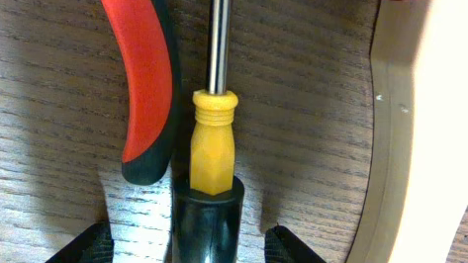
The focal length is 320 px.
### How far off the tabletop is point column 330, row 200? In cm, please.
0.0 cm

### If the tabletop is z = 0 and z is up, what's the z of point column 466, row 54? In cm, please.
1.6 cm

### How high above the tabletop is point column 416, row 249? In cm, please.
1.6 cm

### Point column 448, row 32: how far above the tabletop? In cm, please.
1.5 cm

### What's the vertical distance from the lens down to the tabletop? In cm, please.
8.0 cm

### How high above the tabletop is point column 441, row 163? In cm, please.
1.6 cm

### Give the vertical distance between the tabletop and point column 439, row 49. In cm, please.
1.5 cm

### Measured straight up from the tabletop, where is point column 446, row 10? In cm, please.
1.5 cm

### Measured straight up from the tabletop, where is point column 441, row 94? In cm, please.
1.6 cm

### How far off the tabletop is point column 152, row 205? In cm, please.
0.0 cm

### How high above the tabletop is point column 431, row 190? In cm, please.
1.7 cm

